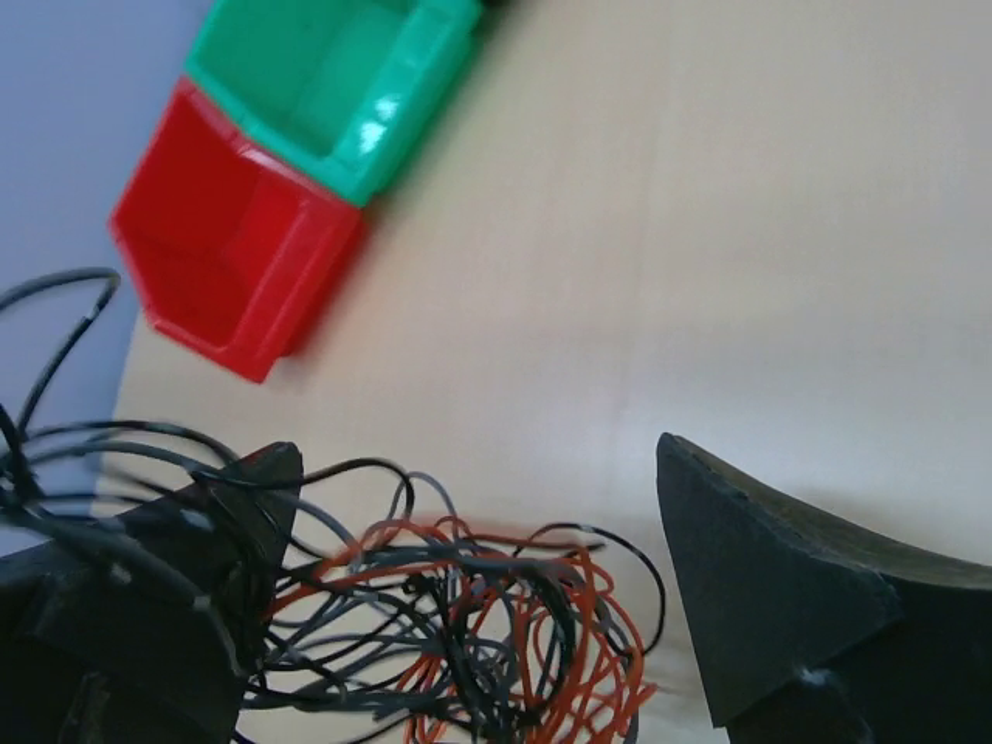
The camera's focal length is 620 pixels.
Is the red bin near (234, 272) within the 30cm mark from the gripper's fingertips when measured in a straight line?
Options: No | Yes

No

Right or left — which way should the gripper go to line up with the green bin near (334, 79)?
Options: left | right

left

fingertips short of the green bin near (334, 79) after moving the gripper 10cm forward?
Options: No | Yes

Yes

To reach the red bin near (234, 272) in this image, which way should the green bin near (334, 79) go vertically?
Options: up | down

down

